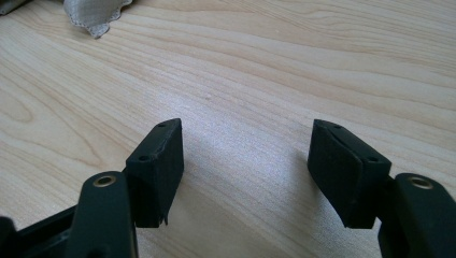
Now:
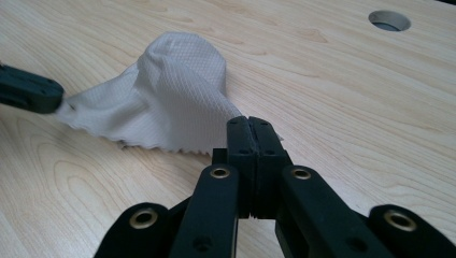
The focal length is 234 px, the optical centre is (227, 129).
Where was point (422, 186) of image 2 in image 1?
[341, 9]
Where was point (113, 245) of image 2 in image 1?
on the gripper
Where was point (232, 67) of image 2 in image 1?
out of view
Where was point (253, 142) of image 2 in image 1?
on the gripper
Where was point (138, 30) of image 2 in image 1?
out of view
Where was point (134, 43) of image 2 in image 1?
out of view
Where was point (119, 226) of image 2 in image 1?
on the gripper
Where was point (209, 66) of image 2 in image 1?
out of view
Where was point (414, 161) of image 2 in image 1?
out of view
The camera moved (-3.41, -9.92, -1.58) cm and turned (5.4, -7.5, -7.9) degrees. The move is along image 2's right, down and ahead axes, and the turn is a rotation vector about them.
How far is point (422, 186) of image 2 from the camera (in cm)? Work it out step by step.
In image 1: (341, 9)
Lens distortion: small
Corrected for the turn = (341, 9) rotated by (-5.4, 7.5, 7.9) degrees = (391, 47)
Shift in y = 47 - 186 = -139 px
Pixels from centre = 47 - 129 = -82 px
Depth = (focal length * move down - pixels from centre * move ahead) / shift = (234 * (-9.92) - (-82) * (-1.58)) / (-139) = (-2321.28 - 129.56) / (-139) = -2450.84 / (-139) = 17.6 cm
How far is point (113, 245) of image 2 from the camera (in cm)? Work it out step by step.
In image 1: it moves with the camera, so can't triangulate
Estimated depth: about 5.1 cm
